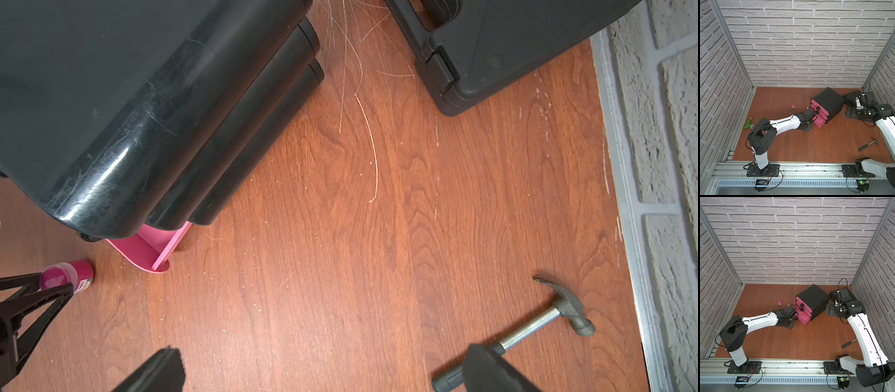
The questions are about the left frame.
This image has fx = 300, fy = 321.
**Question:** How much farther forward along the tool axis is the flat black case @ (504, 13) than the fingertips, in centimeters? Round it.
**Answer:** Estimated 24cm.

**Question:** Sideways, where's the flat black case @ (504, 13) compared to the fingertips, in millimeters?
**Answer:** Around 152mm right.

